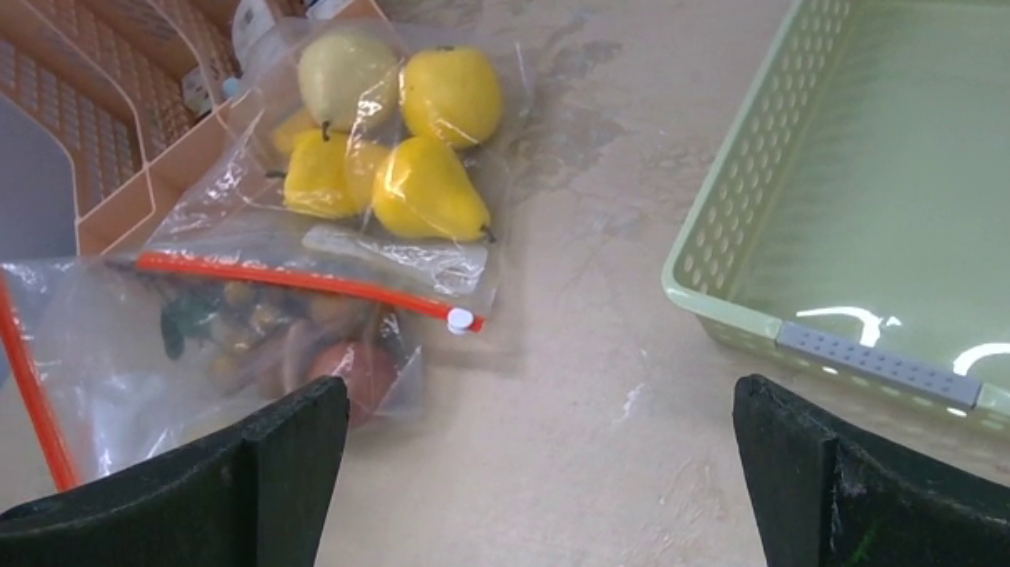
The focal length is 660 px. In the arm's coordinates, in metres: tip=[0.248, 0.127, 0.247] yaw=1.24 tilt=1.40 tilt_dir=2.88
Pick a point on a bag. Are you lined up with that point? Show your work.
Bag: at (360, 184)
Where the gripper would land if lowered straight down: (723, 544)
Offset right in the image ≈ -0.214 m
Offset up in the image ≈ 0.256 m
Image right, in the arm's axes = (cos(yaw), sin(yaw)) = (cos(1.24), sin(1.24)) = (0.325, 0.946)
Image up, in the arm's axes = (-sin(yaw), cos(yaw)) = (-0.946, 0.325)
Move = offset right × image right + offset up × image up = -0.214 × (0.325, 0.946) + 0.256 × (-0.946, 0.325) = (-0.312, -0.119) m
New position = tip + move = (0.248, 0.127) + (-0.312, -0.119) = (-0.064, 0.008) m
Distance to move = √((-0.312)² + (-0.119)²) = 0.334 m
Lined up (within 0.02 m)? 0.334 ≥ 0.02, so no
